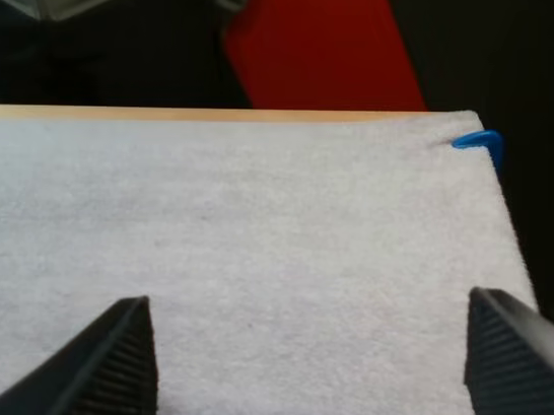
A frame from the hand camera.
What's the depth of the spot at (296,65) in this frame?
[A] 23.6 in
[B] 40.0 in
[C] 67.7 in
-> B
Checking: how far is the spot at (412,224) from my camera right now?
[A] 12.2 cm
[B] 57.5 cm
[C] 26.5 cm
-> B
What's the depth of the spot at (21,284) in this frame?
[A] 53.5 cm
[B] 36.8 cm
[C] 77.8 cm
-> A
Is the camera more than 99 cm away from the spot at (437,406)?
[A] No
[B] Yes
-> A
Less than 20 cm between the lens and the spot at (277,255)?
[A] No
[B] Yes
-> A
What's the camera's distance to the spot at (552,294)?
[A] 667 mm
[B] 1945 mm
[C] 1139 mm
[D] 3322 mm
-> C
